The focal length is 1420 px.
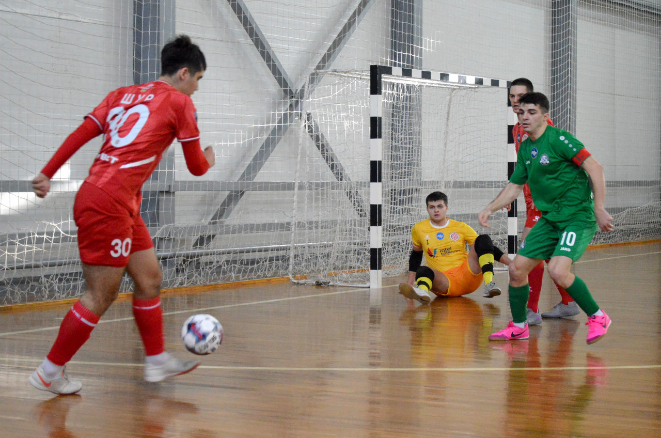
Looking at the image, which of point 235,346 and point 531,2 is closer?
point 235,346

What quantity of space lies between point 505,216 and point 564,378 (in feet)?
43.4

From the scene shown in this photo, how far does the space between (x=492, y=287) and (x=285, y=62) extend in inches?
222

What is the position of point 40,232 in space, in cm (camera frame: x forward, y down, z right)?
(1173, 11, -240)

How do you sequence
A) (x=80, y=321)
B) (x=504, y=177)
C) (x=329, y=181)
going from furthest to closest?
(x=504, y=177), (x=329, y=181), (x=80, y=321)

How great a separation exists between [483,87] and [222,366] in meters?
9.61

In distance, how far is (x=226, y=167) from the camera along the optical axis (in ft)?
48.4

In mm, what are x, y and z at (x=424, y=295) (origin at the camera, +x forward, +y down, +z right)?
(10562, 572, 703)

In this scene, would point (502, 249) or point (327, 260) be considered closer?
point (327, 260)

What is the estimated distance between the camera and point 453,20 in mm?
19766

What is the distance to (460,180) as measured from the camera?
774 inches

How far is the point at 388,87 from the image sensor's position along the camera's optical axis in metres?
16.2

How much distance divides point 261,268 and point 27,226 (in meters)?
3.17

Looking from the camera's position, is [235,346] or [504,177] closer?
[235,346]

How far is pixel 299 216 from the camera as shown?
1568 centimetres

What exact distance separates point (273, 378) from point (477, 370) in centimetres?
99

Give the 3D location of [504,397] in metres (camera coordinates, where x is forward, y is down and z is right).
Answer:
(5.65, 0.71, 0.69)

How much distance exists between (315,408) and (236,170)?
9647 millimetres

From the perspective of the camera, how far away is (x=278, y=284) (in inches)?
524

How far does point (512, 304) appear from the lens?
8.10 meters

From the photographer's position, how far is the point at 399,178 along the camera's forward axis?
52.1 feet

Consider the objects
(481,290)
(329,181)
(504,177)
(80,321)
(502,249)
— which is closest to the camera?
(80,321)

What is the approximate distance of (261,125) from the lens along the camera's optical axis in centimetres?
1491
